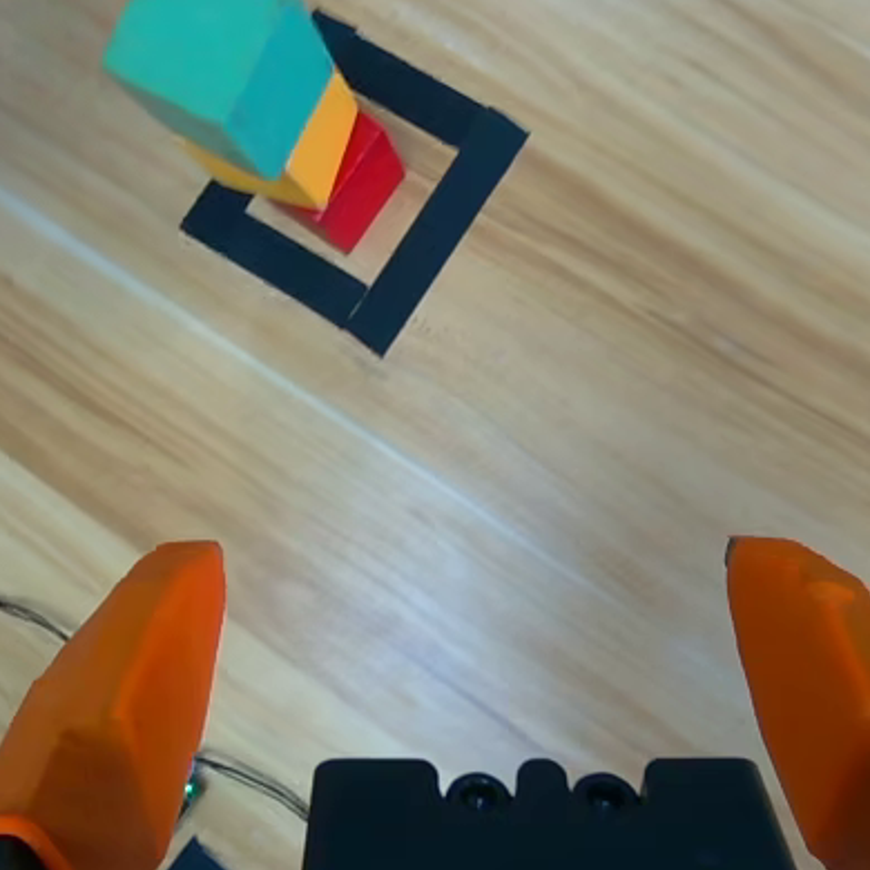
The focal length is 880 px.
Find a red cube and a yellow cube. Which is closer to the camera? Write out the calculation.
Red cube: at (369, 172), depth: about 31.2 cm
Yellow cube: at (304, 184), depth: about 28.3 cm
Depths: 28.3 < 31.2
Closer to the camera: yellow cube
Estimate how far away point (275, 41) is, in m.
0.228
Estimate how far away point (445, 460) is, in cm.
33.6
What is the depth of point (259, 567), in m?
0.347
